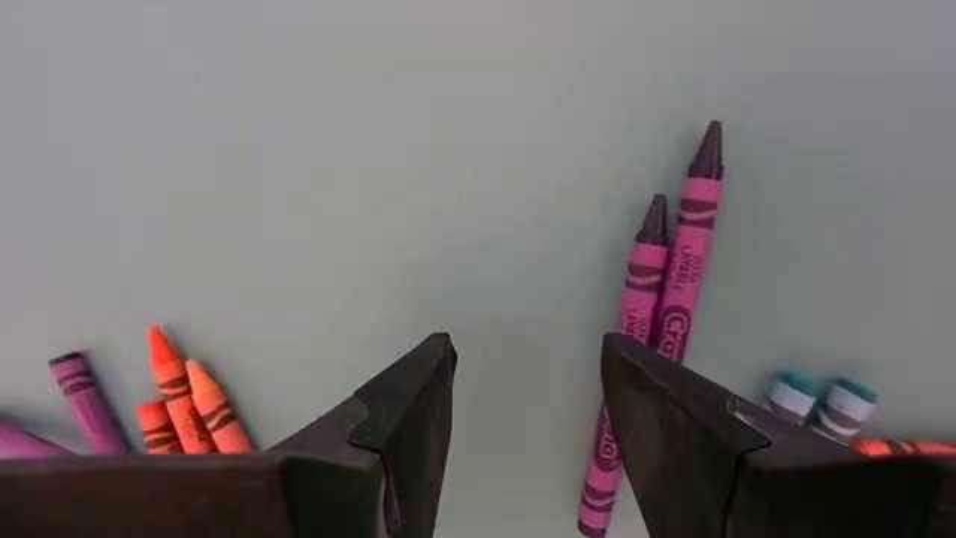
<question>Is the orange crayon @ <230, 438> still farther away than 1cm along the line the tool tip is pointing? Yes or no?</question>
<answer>yes</answer>
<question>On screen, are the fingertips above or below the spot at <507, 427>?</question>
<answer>In the 2D image, the fingertips are above the spot at <507, 427>.</answer>
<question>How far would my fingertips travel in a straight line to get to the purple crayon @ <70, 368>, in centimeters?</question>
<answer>Distance is 15.3cm.</answer>
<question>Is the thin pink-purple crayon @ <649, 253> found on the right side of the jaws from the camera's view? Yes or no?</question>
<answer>yes</answer>
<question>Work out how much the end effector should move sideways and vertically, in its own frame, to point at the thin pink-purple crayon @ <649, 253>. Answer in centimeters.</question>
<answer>It's 2.9cm right and 2.1cm up in the gripper's frame.</answer>
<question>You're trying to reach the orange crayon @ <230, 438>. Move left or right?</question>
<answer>Left.</answer>
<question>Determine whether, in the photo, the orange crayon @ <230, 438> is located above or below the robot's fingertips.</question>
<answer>In the photo, the orange crayon @ <230, 438> is below the robot's fingertips.</answer>
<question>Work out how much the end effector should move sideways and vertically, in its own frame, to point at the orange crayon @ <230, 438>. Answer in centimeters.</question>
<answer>In the gripper's frame, pointing the fingers straight at the orange crayon @ <230, 438> calls for a shift of 8.8cm left and 4.2cm down.</answer>
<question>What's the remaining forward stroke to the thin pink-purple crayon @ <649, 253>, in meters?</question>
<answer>Roughly 0.014m.</answer>
